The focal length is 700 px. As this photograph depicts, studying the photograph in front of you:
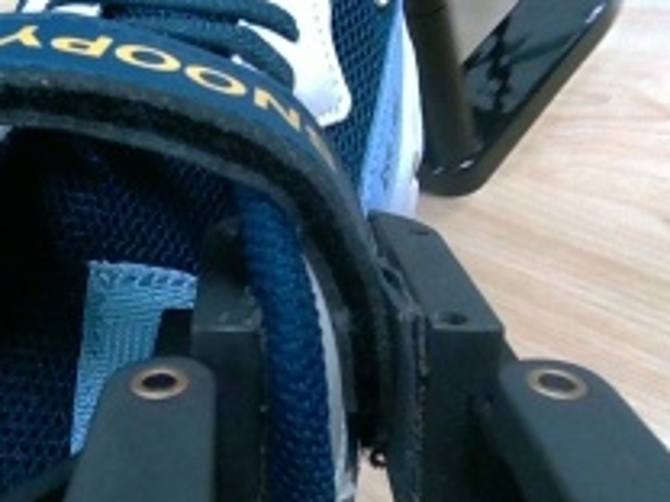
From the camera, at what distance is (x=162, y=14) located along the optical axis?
12.0cm

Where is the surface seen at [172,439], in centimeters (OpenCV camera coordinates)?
(-1.5, 1.7, 6.2)

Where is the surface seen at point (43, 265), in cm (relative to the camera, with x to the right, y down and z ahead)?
(-5.4, 0.3, 12.4)

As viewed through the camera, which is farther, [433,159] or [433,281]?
[433,159]

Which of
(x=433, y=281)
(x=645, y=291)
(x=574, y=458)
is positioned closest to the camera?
(x=574, y=458)

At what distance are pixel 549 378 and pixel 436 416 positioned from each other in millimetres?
13

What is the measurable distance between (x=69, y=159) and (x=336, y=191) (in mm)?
60

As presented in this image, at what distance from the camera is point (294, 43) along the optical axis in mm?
124

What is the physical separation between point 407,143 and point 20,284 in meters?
0.090

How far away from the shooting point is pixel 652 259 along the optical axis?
0.235 metres

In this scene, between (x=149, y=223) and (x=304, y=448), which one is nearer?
(x=304, y=448)

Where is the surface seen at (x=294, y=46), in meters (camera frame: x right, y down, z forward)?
(-0.007, -0.036, 0.123)

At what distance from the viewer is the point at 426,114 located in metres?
0.253

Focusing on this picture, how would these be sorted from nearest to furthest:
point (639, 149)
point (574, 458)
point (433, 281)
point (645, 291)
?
1. point (574, 458)
2. point (433, 281)
3. point (645, 291)
4. point (639, 149)

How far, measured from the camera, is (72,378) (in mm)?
123

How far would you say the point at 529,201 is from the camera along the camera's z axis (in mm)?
262

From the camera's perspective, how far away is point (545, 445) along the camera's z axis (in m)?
0.066

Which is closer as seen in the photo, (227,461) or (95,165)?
(227,461)

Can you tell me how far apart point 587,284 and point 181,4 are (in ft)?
0.541

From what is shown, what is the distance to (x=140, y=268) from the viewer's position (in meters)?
0.132

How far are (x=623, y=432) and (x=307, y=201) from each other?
1.63 inches

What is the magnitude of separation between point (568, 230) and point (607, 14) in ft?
0.390

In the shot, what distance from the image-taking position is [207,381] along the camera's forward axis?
2.79 inches
